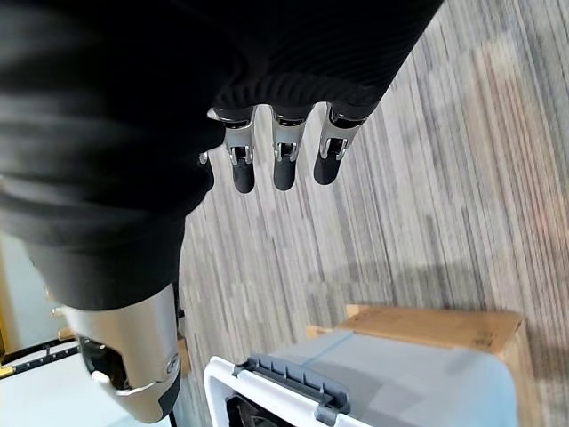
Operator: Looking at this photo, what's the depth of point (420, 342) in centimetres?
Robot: 47.1
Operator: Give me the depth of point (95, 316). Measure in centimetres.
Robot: 6.7
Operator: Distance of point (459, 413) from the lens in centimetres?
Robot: 29.9
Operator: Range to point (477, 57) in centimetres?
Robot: 47.7
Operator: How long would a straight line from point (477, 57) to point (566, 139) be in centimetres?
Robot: 19.3
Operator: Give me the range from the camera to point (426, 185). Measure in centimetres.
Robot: 56.5
